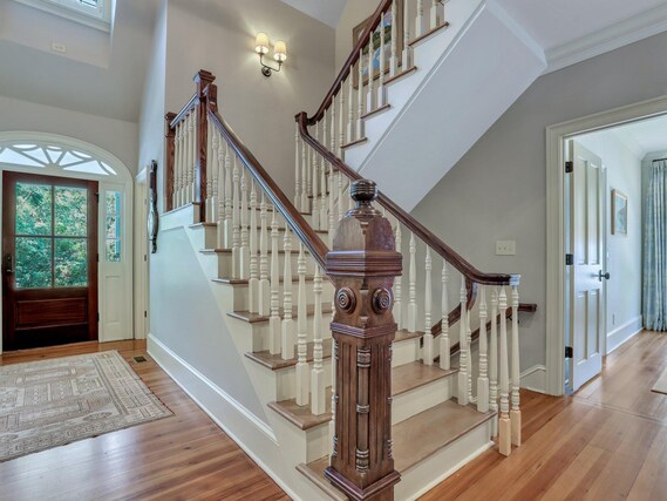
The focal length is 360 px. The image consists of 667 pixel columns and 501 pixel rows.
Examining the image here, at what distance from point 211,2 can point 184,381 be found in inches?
140

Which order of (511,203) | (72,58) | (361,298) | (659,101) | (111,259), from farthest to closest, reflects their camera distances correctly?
(111,259) → (72,58) → (511,203) → (659,101) → (361,298)

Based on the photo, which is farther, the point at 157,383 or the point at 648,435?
the point at 157,383

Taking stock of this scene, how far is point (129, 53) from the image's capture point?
3848mm

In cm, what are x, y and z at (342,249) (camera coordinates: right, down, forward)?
(3, 0, 99)

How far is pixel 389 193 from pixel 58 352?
378 cm

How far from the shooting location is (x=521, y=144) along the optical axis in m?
2.87

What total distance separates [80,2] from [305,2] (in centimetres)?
233

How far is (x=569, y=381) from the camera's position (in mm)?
2716

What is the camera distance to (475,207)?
3.14 metres

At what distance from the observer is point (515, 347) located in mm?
1964

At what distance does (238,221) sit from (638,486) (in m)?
2.44

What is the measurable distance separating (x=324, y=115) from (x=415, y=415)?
259cm

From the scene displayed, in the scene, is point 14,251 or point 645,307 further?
point 645,307

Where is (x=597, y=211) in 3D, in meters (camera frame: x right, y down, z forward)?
(2.31, -0.34, 3.11)

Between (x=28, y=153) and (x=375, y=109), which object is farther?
(x=28, y=153)

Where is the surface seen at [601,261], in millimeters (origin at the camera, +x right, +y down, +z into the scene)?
(2437, 95, 3224)

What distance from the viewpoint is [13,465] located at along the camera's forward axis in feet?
5.92

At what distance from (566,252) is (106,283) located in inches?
187

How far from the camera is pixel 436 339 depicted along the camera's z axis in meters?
2.56

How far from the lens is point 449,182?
3.32 meters

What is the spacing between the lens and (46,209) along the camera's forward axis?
4025mm

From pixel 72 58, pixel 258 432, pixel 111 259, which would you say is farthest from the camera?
pixel 111 259
